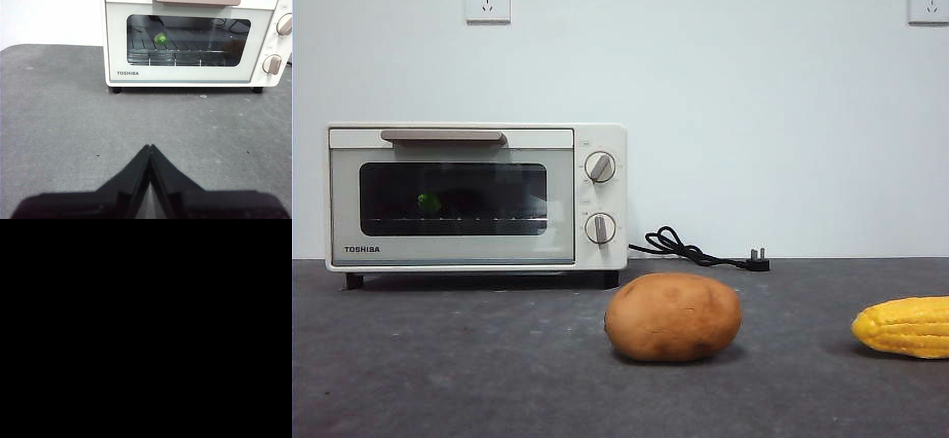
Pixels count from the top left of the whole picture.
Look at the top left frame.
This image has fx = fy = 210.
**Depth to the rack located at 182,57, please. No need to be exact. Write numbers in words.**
Forty centimetres.

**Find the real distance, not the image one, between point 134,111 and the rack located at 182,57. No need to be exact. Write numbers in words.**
Fourteen centimetres.

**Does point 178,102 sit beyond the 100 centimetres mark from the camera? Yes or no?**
No.

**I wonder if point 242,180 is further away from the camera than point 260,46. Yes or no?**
No.

